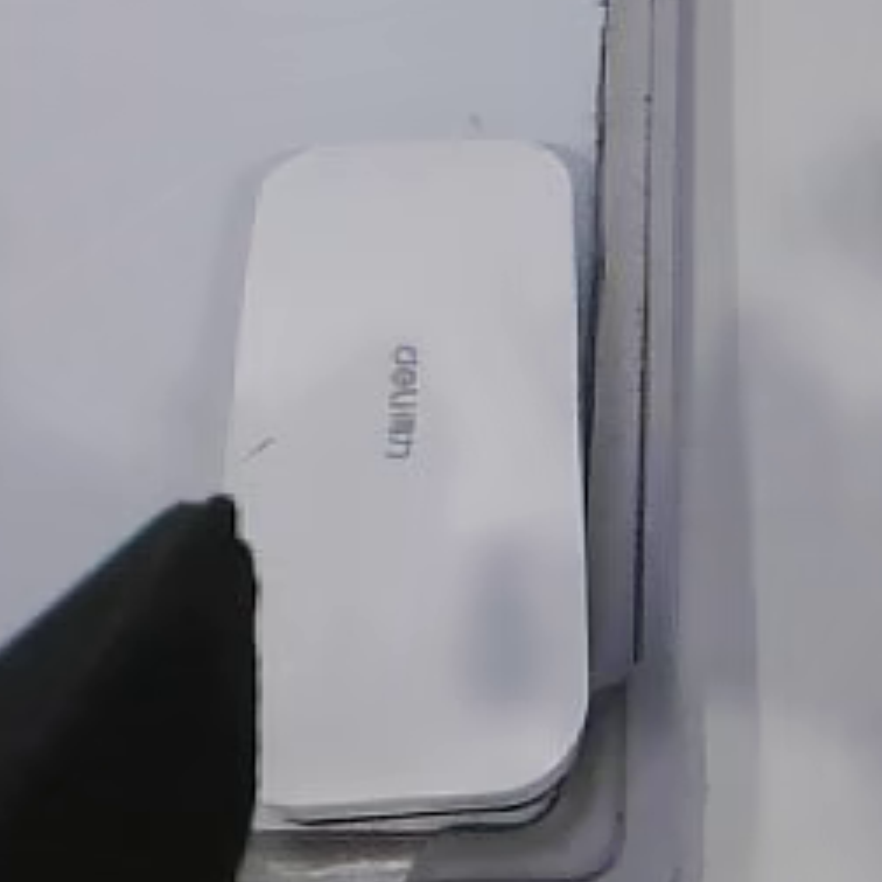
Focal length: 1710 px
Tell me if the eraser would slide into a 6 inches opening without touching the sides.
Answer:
yep
